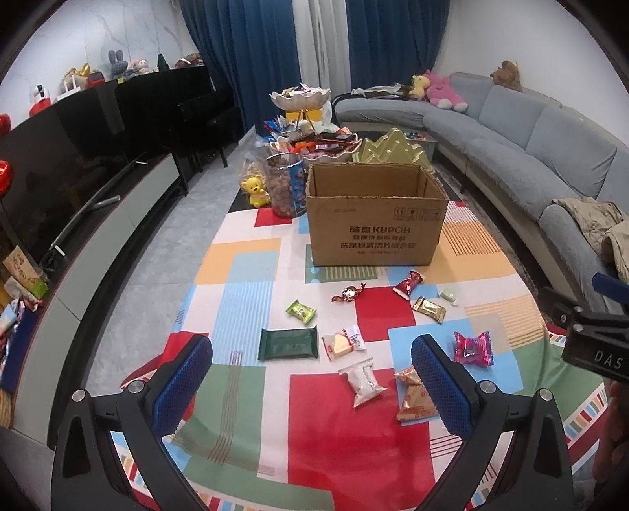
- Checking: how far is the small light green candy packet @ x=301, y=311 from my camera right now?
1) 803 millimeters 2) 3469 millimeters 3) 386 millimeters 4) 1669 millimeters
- 3
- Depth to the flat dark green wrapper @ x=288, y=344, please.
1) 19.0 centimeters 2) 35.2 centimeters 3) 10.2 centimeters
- 2
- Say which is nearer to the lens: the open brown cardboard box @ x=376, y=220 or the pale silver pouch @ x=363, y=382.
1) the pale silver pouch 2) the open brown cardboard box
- 1
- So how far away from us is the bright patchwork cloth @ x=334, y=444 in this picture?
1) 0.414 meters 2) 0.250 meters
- 2
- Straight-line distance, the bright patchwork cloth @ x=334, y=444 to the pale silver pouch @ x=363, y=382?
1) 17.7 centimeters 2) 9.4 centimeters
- 2
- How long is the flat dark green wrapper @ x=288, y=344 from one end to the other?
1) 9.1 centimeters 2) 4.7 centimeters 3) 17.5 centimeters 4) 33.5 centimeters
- 1
